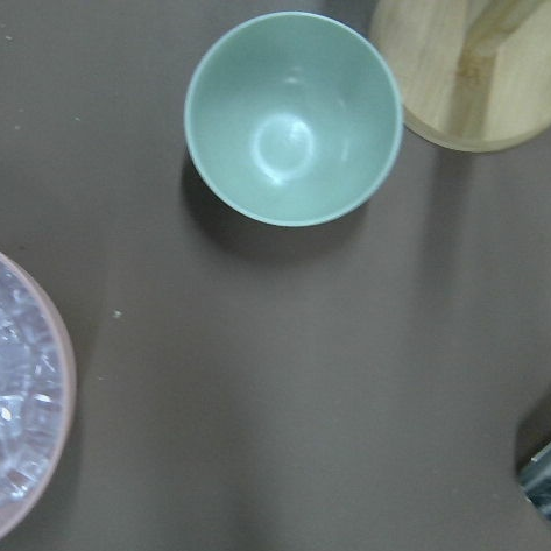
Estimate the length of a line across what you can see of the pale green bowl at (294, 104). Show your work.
True size ≈ 13.4 cm
Edges: (184, 118), (401, 118)
Size in pixels = 401 - 184 = 217 px
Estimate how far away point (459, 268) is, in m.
0.381
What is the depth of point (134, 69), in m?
0.397
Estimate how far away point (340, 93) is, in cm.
36.7
